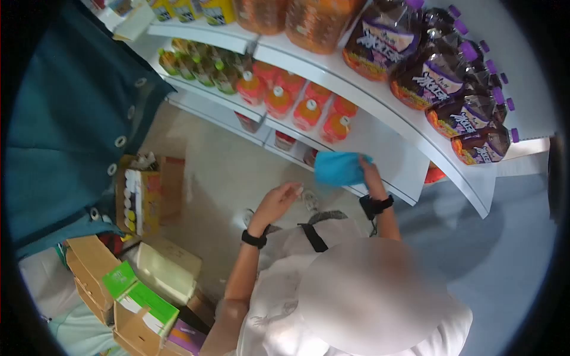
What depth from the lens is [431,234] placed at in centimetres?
73.9

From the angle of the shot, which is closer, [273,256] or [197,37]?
[197,37]

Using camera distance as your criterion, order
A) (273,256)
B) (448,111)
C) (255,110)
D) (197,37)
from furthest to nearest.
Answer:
(255,110) → (273,256) → (197,37) → (448,111)

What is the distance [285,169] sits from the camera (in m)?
1.272

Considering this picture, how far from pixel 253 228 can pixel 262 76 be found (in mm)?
568

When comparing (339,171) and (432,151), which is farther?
(339,171)

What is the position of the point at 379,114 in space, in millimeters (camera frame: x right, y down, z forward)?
(188, -123, 305)

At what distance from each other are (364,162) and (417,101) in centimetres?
22.2

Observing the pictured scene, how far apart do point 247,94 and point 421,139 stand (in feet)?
1.911

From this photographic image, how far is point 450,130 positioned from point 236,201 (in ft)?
4.287

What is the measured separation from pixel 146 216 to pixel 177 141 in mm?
615

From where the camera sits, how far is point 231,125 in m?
1.157

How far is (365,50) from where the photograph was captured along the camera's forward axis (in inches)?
8.56

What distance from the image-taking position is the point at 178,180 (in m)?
1.209

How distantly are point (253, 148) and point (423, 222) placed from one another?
1166 millimetres

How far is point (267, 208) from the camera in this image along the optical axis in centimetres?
40.6

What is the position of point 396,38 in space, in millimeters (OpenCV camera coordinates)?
(156, -192, 157)

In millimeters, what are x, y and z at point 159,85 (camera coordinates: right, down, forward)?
(-780, -585, 846)

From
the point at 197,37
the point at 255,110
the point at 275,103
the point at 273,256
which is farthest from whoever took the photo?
the point at 255,110

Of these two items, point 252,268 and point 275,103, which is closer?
point 252,268

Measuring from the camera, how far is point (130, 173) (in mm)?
808

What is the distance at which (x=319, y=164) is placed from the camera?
50.8 centimetres

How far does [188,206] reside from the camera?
1333mm
